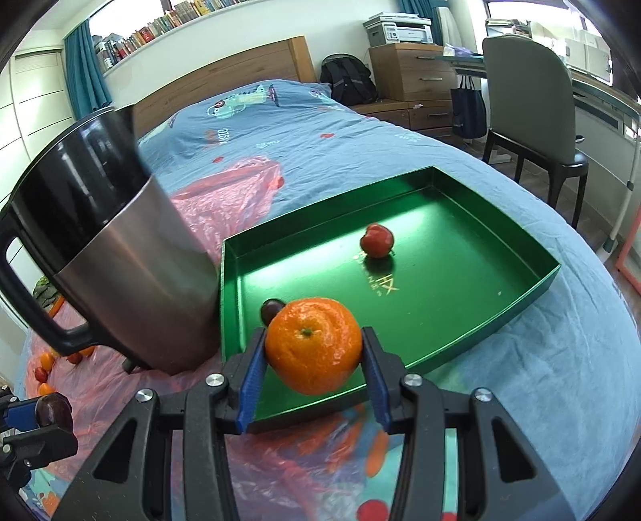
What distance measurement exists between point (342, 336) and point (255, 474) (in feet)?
0.400

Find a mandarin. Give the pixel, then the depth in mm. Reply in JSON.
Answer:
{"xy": [313, 344], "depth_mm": 93}

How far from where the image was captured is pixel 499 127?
0.664m

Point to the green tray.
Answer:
(532, 281)

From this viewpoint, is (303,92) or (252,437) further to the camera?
(303,92)

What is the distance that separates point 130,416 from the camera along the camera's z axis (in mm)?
51

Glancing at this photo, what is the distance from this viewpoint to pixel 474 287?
0.190 m

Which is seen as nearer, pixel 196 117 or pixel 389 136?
pixel 389 136

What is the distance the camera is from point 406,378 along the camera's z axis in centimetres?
7.6

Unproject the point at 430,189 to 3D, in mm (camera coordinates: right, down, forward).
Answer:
(165, -112, 306)

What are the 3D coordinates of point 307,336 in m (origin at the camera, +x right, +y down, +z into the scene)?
(-0.002, 0.027, 0.095)

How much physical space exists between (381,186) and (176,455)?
1.194 ft

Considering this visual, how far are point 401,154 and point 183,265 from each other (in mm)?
420

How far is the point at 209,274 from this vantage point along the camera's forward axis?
0.223 m

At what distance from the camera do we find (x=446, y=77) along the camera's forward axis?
109.4cm

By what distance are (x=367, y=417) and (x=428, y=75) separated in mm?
1799

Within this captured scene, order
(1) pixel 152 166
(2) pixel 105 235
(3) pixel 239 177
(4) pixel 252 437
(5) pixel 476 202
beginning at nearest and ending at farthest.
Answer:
(2) pixel 105 235 < (4) pixel 252 437 < (5) pixel 476 202 < (3) pixel 239 177 < (1) pixel 152 166

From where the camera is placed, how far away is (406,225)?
10.54 inches

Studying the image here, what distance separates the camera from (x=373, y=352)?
0.310 ft
